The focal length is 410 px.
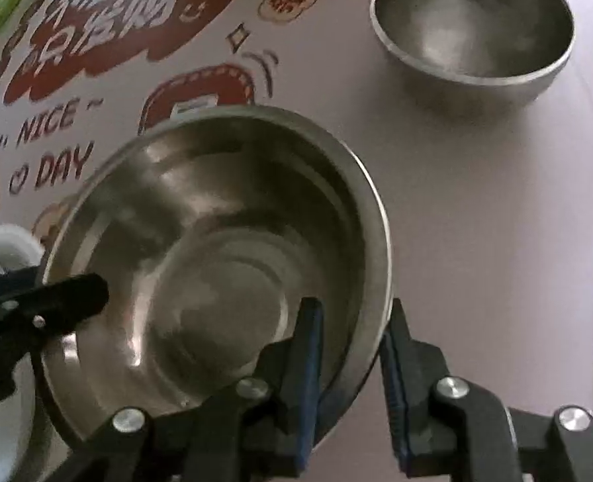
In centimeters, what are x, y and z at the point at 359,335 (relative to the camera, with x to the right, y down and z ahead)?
(1.6, 2.6, 10.7)

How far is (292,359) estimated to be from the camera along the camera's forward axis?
95 millimetres

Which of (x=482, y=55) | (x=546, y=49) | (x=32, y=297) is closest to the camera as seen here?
(x=32, y=297)

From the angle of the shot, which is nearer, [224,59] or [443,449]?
[443,449]

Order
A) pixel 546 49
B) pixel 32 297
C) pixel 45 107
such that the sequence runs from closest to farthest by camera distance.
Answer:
pixel 32 297 → pixel 546 49 → pixel 45 107

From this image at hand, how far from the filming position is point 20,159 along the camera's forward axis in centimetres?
32.1

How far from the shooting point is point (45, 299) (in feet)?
0.451

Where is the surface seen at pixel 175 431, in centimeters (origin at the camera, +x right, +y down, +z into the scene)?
(-2.7, 4.1, 7.8)

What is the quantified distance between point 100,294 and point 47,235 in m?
0.157

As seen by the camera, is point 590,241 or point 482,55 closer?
point 590,241

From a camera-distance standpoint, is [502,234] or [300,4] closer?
[502,234]

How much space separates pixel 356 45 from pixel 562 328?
8.47 inches

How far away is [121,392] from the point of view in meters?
0.161

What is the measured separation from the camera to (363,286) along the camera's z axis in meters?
0.112

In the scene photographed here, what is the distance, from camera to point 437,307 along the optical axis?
0.183 meters

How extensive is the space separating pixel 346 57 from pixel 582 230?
0.595ft

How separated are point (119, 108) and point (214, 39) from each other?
0.312ft

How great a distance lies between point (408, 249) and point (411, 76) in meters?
0.085

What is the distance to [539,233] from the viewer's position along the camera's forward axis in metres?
0.177

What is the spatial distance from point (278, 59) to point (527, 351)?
9.42 inches

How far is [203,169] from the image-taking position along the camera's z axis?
0.180 meters

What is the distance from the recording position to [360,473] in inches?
6.63

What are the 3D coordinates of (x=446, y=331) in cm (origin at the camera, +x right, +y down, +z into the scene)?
(6.9, 4.4, 17.8)
